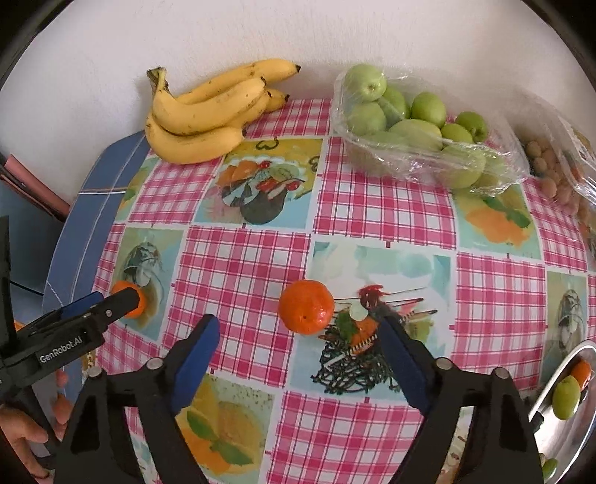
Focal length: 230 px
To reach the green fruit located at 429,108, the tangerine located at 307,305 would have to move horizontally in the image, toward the right.
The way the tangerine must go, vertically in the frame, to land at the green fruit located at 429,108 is up.
